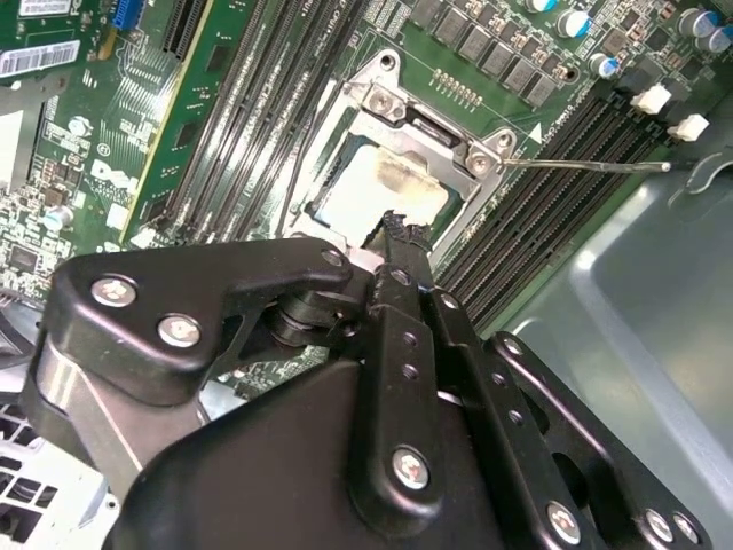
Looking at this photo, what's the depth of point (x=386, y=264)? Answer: approximately 0.129 m
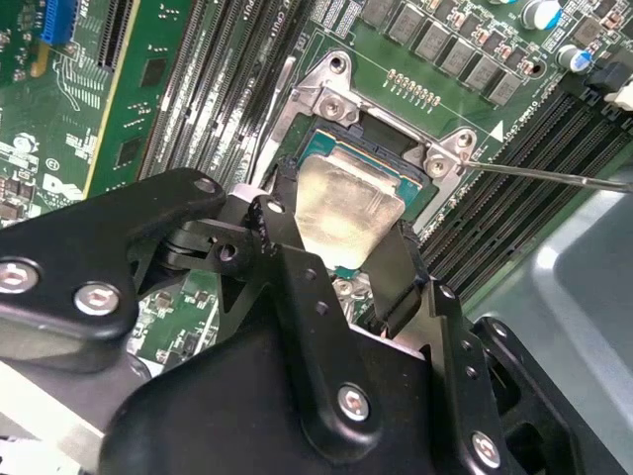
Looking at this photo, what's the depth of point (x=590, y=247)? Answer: approximately 0.159 m
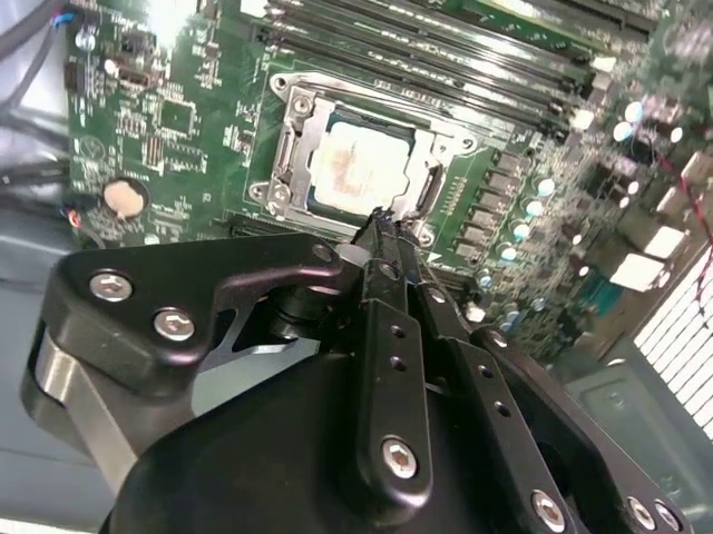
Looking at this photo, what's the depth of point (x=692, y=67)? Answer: approximately 0.197 m
